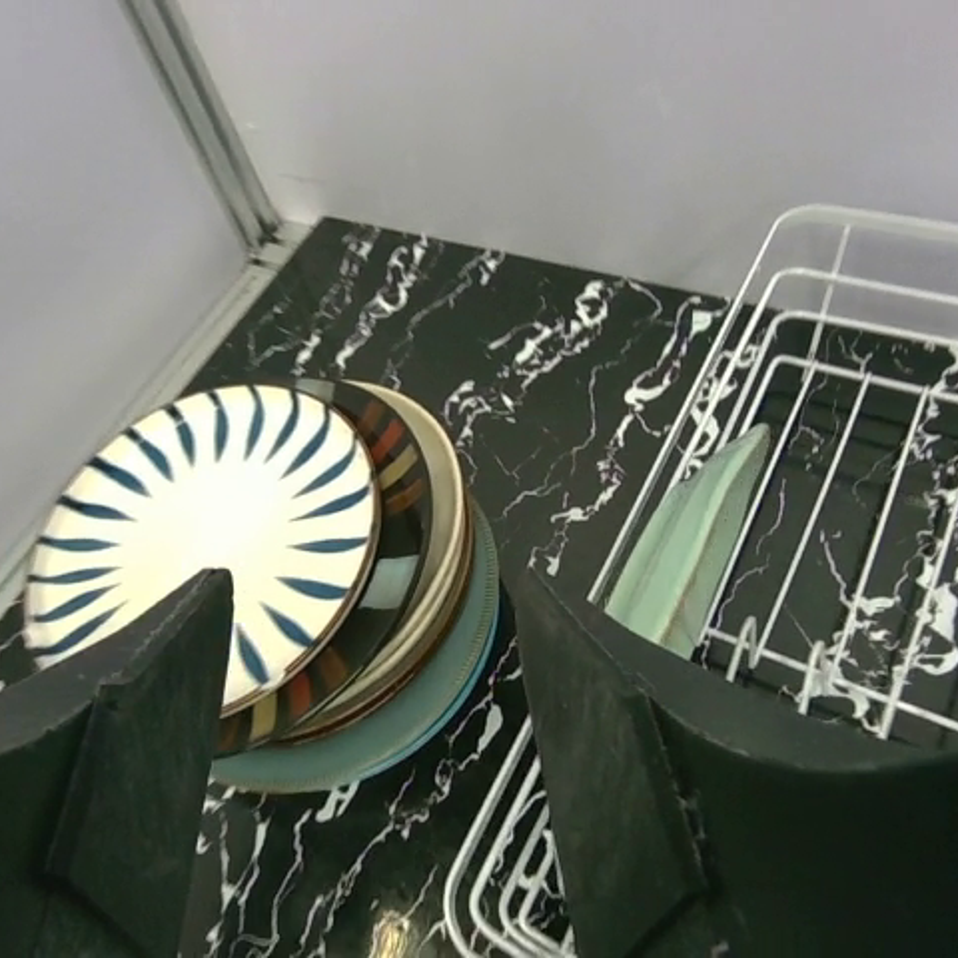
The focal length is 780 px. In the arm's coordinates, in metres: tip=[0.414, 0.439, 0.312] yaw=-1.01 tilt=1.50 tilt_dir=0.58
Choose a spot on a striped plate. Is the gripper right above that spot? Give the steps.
Striped plate: at (246, 479)
Going straight down, the gripper lands at: (539, 872)
Offset right in the picture ~ -0.127 m
Offset up in the picture ~ 0.186 m
Picture right, in the arm's axes = (cos(yaw), sin(yaw)) = (cos(-1.01), sin(-1.01)) = (0.532, -0.847)
Picture up, in the arm's axes = (-sin(yaw), cos(yaw)) = (0.847, 0.532)
Move = offset right * picture right + offset up * picture up = -0.127 * (0.532, -0.847) + 0.186 * (0.847, 0.532) = (0.090, 0.207) m
Target = tip + move = (0.414, 0.439) + (0.090, 0.207) = (0.504, 0.646) m
Length of the move = sqrt(0.090**2 + 0.207**2) = 0.226 m
Lined up (within 0.02 m)? 0.226 >= 0.02, so no
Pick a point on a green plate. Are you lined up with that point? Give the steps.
Green plate: at (663, 593)
Going straight down, the gripper lands at: (539, 872)
Offset right in the picture ~ 0.063 m
Offset up in the picture ~ 0.037 m
Picture right, in the arm's axes = (cos(yaw), sin(yaw)) = (cos(-1.01), sin(-1.01)) = (0.532, -0.847)
Picture up, in the arm's axes = (-sin(yaw), cos(yaw)) = (0.847, 0.532)
Move = offset right * picture right + offset up * picture up = 0.063 * (0.532, -0.847) + 0.037 * (0.847, 0.532) = (0.065, -0.034) m
Target = tip + move = (0.414, 0.439) + (0.065, -0.034) = (0.479, 0.405) m
Length of the move = sqrt(0.065**2 + (-0.034)**2) = 0.073 m
Lined up (within 0.02 m)? 0.073 >= 0.02, so no
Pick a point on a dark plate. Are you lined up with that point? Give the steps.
Dark plate: at (370, 623)
Going straight down, the gripper lands at: (539, 872)
Offset right in the picture ~ -0.052 m
Offset up in the picture ~ 0.085 m
Picture right, in the arm's axes = (cos(yaw), sin(yaw)) = (cos(-1.01), sin(-1.01)) = (0.532, -0.847)
Picture up, in the arm's axes = (-sin(yaw), cos(yaw)) = (0.847, 0.532)
Move = offset right * picture right + offset up * picture up = -0.052 * (0.532, -0.847) + 0.085 * (0.847, 0.532) = (0.044, 0.089) m
Target = tip + move = (0.414, 0.439) + (0.044, 0.089) = (0.458, 0.528) m
Length of the move = sqrt(0.044**2 + 0.089**2) = 0.099 m
Lined up (within 0.02 m)? 0.099 >= 0.02, so no
